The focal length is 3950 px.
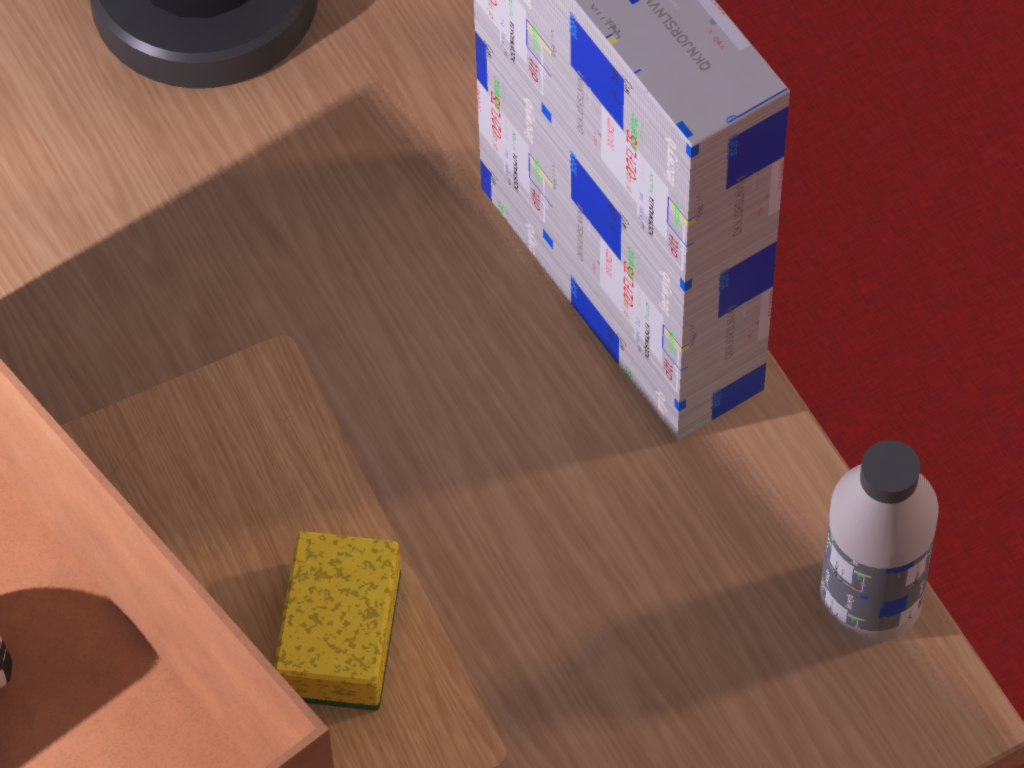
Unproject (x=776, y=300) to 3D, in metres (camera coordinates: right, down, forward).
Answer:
(0.207, -0.065, 3.085)

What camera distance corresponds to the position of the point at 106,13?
2297mm

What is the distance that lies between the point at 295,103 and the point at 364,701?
0.391 m

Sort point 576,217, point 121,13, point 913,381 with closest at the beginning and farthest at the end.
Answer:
1. point 576,217
2. point 121,13
3. point 913,381

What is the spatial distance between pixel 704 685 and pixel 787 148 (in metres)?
1.094

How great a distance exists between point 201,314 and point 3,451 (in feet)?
0.516

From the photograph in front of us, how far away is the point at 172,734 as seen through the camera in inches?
83.06

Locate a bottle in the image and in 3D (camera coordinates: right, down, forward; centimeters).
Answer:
(879, 545), at (19.0, 8.3, 203.7)

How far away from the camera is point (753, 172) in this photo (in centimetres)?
198.8

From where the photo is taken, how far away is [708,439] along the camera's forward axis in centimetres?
219.5

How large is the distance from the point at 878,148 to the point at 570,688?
111.8cm

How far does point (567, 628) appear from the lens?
2.140m

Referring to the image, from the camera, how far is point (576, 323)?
223.2 centimetres

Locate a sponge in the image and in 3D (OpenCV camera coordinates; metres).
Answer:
(339, 619), at (-0.092, 0.126, 2.103)

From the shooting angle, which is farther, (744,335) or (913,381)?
(913,381)

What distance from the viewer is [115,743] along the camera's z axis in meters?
2.108

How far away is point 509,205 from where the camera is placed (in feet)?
7.363

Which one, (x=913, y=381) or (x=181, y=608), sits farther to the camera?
(x=913, y=381)

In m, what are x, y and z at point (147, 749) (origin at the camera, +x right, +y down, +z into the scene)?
(-0.194, 0.195, 2.106)
